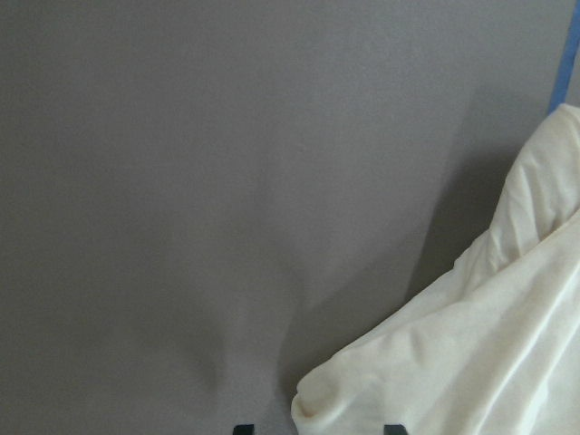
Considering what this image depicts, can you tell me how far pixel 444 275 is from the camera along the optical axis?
20.2 cm

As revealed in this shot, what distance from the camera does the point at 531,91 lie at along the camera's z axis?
0.225 meters

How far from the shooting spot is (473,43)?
0.215 meters

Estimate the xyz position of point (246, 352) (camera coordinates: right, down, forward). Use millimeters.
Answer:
(-19, 56, 176)

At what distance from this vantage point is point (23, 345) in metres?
0.152

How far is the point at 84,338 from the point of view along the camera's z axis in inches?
6.24

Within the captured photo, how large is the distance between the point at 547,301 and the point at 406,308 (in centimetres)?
6.5

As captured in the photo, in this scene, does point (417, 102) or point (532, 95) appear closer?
point (417, 102)

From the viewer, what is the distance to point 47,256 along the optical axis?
0.510ft

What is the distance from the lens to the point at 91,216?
16.0 centimetres

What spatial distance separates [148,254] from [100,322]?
0.101 ft

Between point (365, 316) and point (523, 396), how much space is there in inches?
3.20

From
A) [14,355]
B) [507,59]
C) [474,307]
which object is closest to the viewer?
[14,355]

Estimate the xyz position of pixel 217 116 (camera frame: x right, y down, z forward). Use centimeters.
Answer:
(-3.0, -4.3, 17.4)

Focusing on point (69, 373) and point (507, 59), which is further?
point (507, 59)

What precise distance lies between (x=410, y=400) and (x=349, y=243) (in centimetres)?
7.1

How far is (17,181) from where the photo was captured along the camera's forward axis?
0.153 meters

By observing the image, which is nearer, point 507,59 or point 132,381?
point 132,381

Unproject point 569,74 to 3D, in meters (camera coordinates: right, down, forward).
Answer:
(0.156, -0.081, 0.235)

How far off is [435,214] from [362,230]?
40 mm

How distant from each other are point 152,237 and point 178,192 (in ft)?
0.068

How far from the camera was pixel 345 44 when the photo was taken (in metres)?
0.192

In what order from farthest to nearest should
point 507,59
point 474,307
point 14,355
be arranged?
point 507,59
point 474,307
point 14,355
